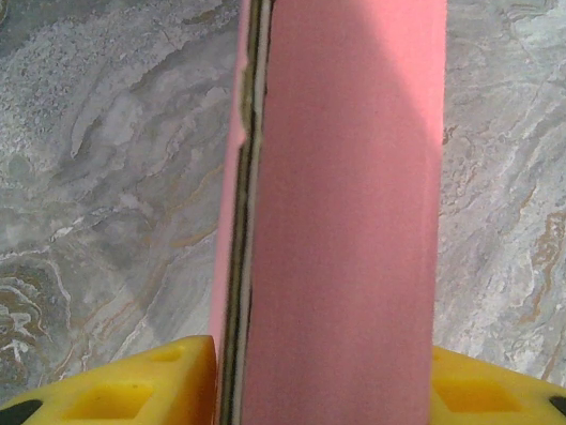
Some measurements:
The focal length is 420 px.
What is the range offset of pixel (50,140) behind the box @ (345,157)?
12.8 centimetres.
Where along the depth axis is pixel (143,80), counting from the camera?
19.3 centimetres.
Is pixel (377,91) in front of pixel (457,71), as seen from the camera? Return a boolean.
True
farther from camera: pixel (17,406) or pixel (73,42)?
Pixel (73,42).
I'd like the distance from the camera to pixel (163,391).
6.8 centimetres.
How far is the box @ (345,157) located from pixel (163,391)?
4.7 centimetres.
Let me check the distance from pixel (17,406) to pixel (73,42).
17.9 centimetres.
